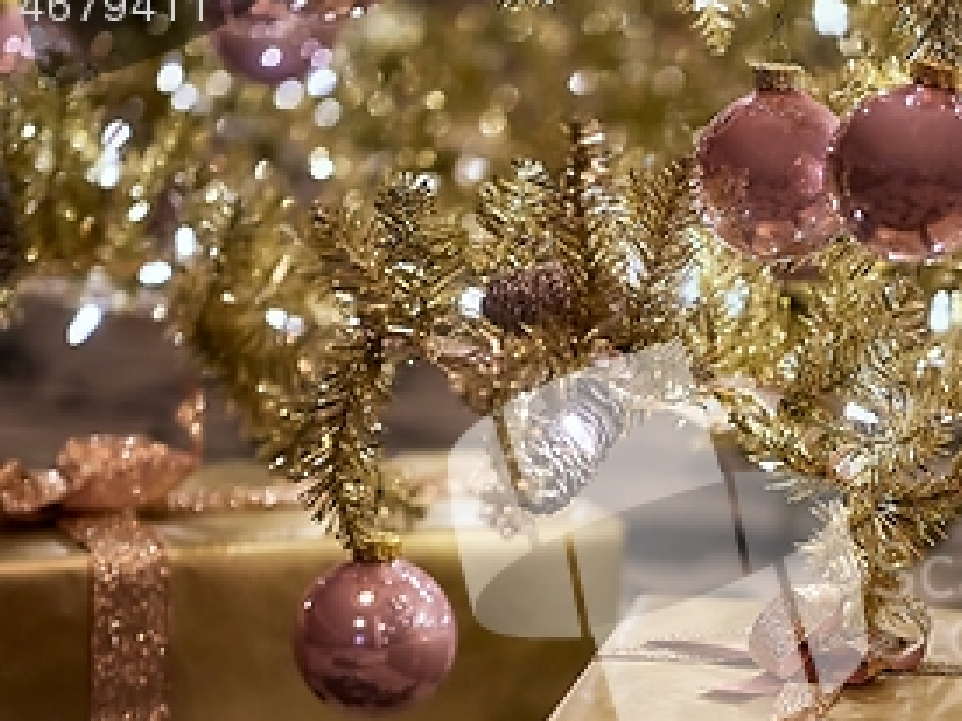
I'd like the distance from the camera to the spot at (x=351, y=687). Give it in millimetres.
1217 mm
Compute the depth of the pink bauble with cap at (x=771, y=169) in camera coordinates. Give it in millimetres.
1152 mm
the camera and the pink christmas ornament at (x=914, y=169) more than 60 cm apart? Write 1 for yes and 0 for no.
1
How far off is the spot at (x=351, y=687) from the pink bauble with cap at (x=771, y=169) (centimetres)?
26.4 cm
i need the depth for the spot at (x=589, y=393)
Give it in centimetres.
123.5 cm
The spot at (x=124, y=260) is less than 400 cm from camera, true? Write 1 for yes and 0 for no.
1
